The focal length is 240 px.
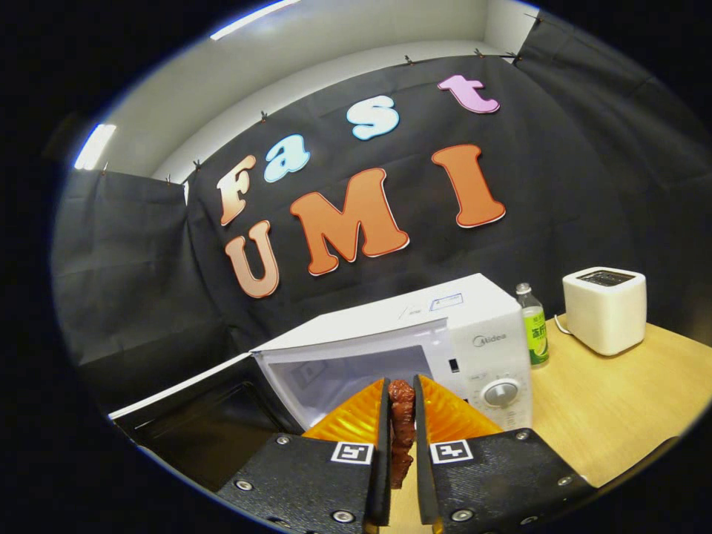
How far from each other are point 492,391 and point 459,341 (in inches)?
3.30

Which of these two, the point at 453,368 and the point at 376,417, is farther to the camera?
the point at 453,368

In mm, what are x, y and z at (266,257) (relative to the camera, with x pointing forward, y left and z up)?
(847, 339, 40)

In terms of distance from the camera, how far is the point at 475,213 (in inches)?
23.75

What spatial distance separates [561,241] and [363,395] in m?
0.746

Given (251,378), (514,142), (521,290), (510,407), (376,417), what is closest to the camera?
(376,417)

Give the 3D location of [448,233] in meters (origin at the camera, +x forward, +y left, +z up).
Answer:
(0.637, -0.262, 0.112)

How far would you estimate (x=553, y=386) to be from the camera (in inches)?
10.08

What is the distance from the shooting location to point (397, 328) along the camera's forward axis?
26.5 centimetres

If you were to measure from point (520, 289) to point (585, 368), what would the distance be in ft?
0.789

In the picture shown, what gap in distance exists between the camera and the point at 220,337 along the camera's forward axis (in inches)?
32.86

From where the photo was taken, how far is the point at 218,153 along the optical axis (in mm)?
943

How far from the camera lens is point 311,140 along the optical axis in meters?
0.768

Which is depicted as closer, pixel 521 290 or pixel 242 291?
pixel 521 290

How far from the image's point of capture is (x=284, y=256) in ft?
2.722

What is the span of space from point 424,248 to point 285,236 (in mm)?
486

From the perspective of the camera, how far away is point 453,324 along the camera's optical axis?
0.702 feet

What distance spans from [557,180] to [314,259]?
2.821ft

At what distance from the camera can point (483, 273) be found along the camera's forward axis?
0.610 meters

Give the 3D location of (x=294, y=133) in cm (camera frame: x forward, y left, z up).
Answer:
(78.9, 27.8, 60.4)

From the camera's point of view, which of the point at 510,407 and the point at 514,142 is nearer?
the point at 510,407

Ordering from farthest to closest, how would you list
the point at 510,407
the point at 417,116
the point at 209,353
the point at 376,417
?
the point at 209,353 → the point at 417,116 → the point at 510,407 → the point at 376,417

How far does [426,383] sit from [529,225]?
66.9cm
